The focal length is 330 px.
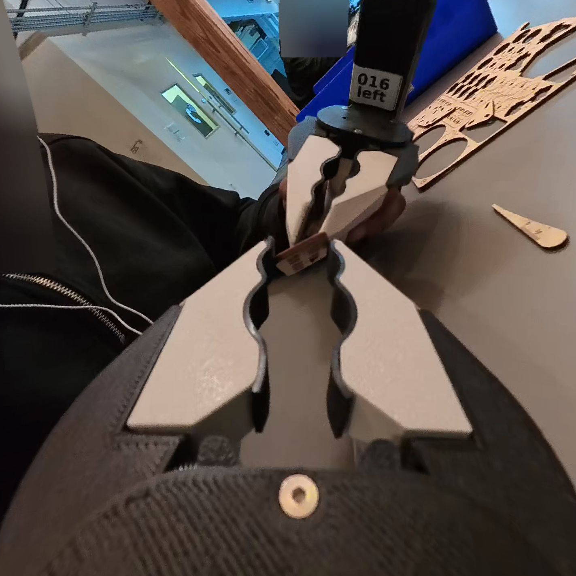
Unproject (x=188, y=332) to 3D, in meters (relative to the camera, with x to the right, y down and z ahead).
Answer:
(-0.026, 0.011, 0.087)

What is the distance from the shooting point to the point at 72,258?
11.06 inches

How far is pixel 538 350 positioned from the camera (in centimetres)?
13.8

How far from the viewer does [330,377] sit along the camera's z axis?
0.218 meters

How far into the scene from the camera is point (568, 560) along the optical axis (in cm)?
4.7

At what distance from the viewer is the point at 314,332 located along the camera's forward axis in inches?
10.83

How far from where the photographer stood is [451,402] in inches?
2.68

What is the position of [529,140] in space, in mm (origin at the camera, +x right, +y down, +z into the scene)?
(174, -107, 222)

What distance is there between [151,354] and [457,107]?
39.3 centimetres

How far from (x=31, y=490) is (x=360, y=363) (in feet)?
0.212

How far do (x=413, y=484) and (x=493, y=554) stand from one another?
0.48 inches

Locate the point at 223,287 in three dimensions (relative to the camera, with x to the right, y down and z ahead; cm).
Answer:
(-2.0, -0.1, 10.2)

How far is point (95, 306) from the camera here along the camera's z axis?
257 millimetres

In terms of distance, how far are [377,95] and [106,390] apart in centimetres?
26.3

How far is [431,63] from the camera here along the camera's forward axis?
16.62 inches

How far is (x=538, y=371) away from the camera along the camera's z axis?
0.133 meters
